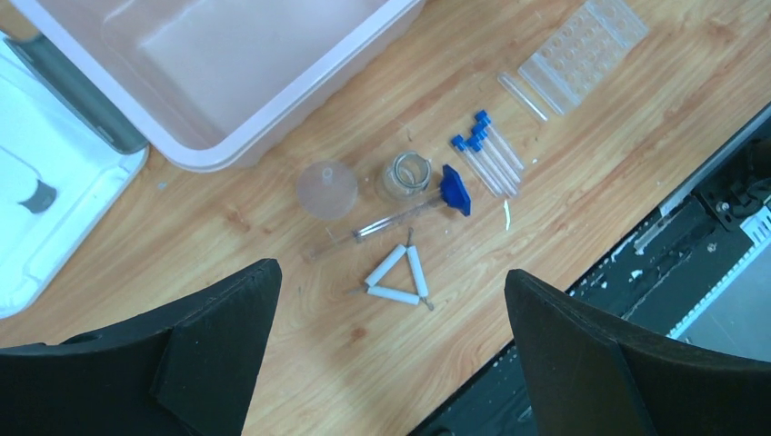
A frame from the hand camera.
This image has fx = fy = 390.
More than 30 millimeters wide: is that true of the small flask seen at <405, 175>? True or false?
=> True.
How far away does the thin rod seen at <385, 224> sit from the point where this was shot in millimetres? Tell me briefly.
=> Looks like 417 millimeters.
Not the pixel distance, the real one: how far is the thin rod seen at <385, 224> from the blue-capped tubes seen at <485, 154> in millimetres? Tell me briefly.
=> About 138 millimeters.
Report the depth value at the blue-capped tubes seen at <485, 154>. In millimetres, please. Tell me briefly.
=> Maybe 439 millimeters.
